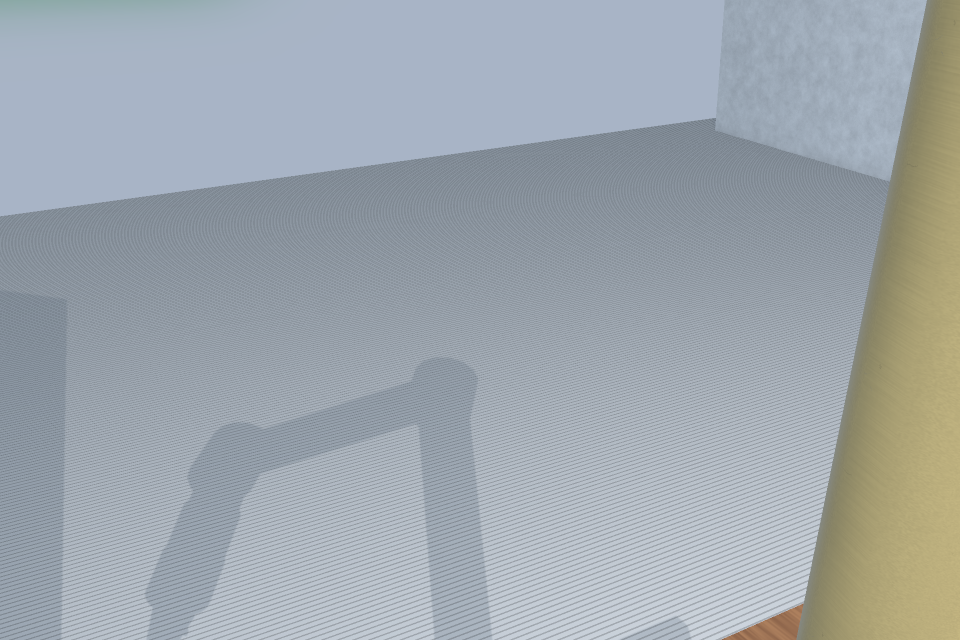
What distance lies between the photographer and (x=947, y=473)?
19.2cm

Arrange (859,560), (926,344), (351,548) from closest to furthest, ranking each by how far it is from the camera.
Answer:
(926,344), (859,560), (351,548)

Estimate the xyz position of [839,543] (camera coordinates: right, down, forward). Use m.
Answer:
(0.077, 0.048, 0.218)

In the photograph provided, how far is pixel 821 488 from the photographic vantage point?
206.0cm

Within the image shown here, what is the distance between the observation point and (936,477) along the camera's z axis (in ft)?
0.637

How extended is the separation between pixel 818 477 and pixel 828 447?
13.8cm

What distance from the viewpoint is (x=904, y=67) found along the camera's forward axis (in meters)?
4.129

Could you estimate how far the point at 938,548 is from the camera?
0.198m

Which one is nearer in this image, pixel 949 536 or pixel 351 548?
pixel 949 536

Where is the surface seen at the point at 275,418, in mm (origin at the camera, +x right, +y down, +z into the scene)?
(-475, 229, 2374)

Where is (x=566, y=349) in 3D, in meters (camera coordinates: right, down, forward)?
(0.230, 0.078, 2.721)

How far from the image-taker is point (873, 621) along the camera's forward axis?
8.34 inches

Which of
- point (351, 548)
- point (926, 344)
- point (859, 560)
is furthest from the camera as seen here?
point (351, 548)

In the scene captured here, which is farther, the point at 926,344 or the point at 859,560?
the point at 859,560

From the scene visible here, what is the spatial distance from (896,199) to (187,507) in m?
1.984

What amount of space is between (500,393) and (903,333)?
7.523ft

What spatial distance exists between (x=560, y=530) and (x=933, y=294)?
1795 millimetres

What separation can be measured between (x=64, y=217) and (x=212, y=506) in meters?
2.339

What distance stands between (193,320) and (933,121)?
2.909 metres

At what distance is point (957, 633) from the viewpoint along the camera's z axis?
202mm

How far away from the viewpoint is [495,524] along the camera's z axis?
1.956 metres

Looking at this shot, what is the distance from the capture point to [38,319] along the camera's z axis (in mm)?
2970
